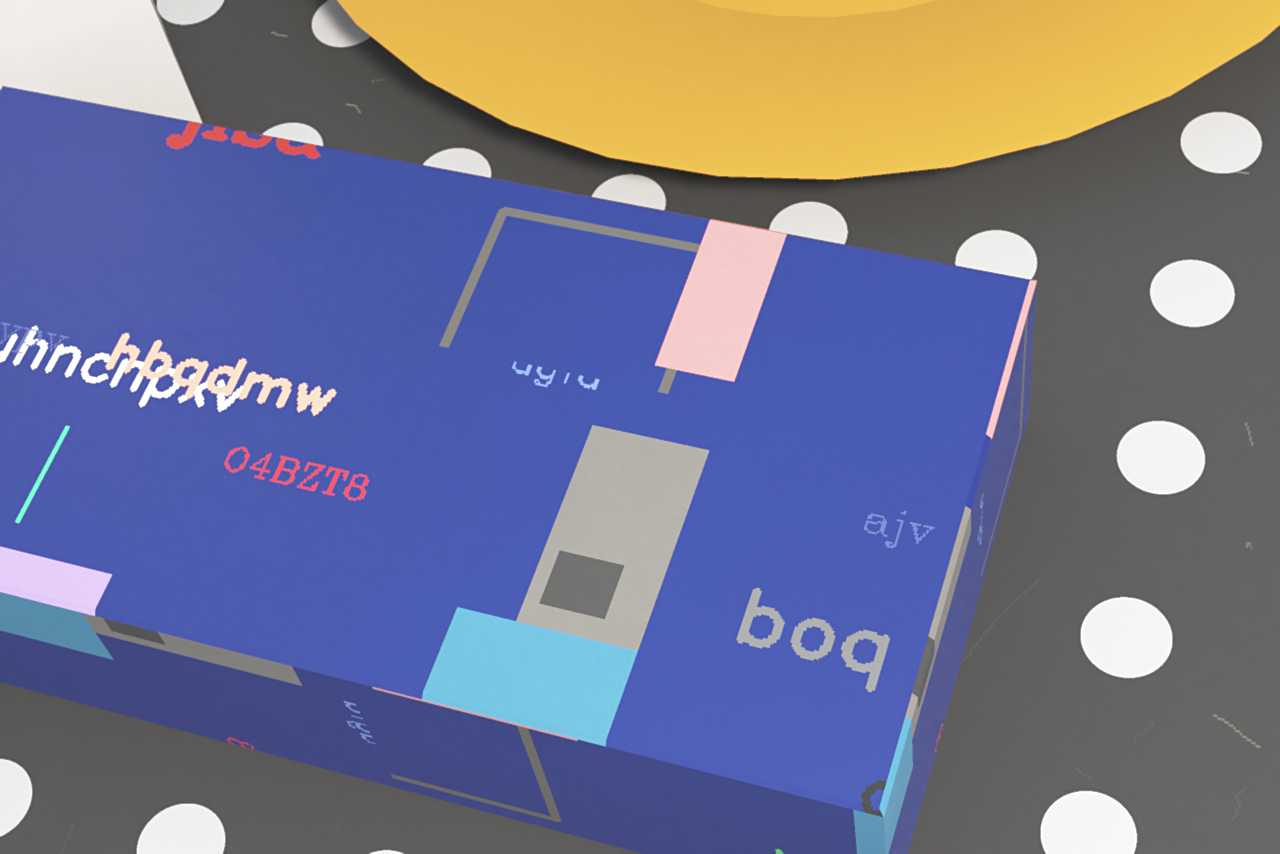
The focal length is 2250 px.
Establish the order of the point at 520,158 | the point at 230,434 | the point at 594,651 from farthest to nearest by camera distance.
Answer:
the point at 520,158 > the point at 230,434 > the point at 594,651

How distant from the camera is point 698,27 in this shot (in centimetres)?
40.8

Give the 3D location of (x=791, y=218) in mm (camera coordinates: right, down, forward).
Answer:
(26, -36, 391)

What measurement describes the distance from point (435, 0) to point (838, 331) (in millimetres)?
122

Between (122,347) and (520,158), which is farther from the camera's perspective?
(520,158)

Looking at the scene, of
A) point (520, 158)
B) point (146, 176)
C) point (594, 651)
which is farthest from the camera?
point (520, 158)

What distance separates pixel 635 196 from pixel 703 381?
0.078 m

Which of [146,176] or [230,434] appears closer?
[230,434]

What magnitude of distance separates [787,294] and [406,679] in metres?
0.081

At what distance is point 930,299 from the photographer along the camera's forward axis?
331 millimetres

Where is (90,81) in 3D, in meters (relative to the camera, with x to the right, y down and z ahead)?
(-0.096, -0.060, 0.392)

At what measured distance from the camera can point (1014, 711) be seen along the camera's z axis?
336mm

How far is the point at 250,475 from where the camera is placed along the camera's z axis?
328mm

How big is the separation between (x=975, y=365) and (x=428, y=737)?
95mm

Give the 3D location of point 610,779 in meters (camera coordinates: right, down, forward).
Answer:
(-0.004, 0.048, 0.309)

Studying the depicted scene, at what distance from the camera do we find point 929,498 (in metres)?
0.313

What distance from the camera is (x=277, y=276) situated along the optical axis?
1.140 ft

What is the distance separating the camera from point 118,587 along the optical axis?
320 millimetres

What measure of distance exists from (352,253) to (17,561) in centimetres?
6.9

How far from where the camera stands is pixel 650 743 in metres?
0.298

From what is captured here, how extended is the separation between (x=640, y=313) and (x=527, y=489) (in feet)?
0.111

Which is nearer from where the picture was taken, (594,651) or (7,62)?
(594,651)

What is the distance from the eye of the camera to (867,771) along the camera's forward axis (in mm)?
292
